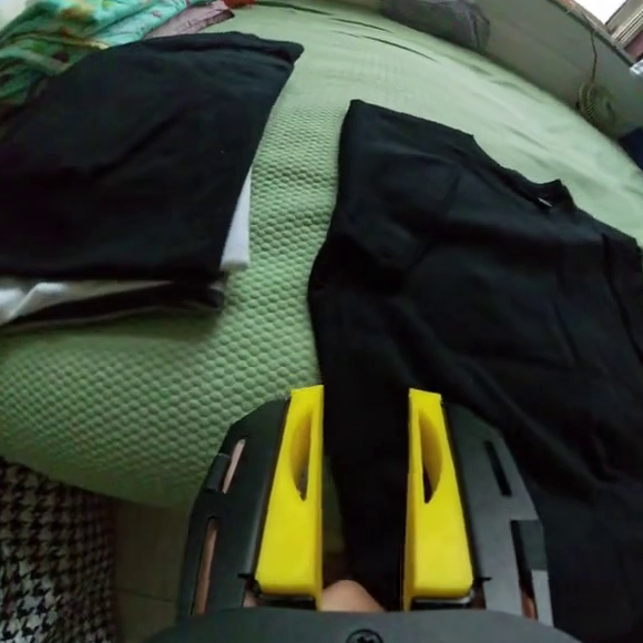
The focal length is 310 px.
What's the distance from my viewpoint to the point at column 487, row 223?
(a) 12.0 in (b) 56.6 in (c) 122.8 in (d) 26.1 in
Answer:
(a)
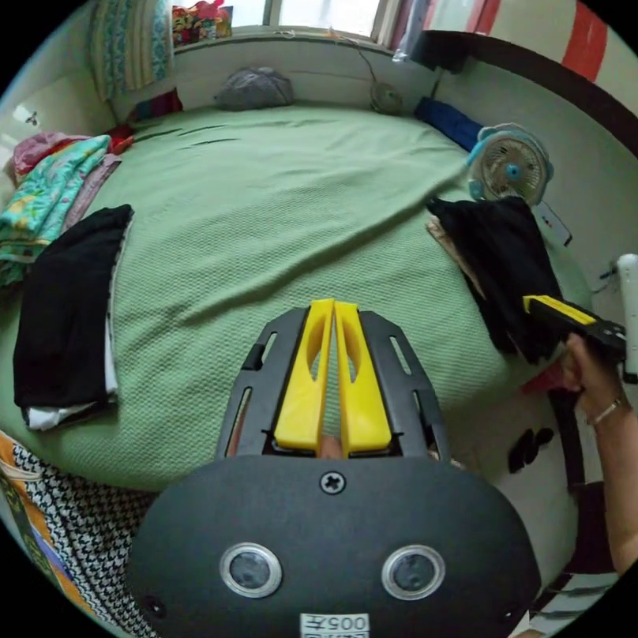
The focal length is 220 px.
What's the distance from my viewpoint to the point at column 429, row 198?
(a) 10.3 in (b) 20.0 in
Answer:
(b)
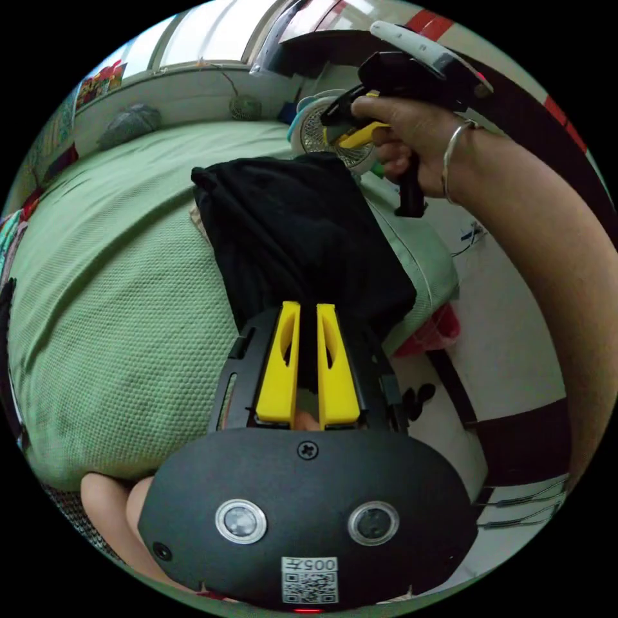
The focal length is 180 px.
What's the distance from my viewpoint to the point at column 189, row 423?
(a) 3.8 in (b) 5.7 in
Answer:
(b)
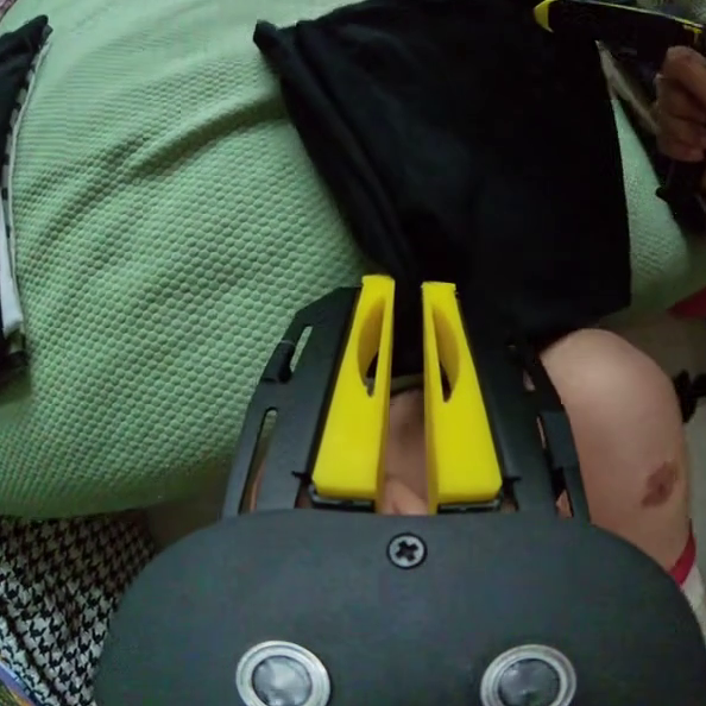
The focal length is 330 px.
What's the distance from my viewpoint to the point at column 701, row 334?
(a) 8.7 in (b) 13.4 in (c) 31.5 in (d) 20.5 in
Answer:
(c)
